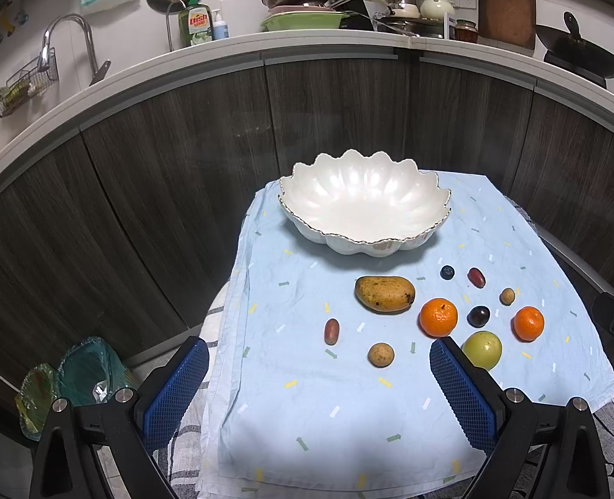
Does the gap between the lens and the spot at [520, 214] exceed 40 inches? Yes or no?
No.

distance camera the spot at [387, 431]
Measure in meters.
About 0.210 meters.

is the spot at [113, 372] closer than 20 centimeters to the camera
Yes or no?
No.

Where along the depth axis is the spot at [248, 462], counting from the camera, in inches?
About 7.6 inches.

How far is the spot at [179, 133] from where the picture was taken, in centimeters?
About 46.3 centimeters.

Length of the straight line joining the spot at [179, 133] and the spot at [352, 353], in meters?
About 0.499 meters.

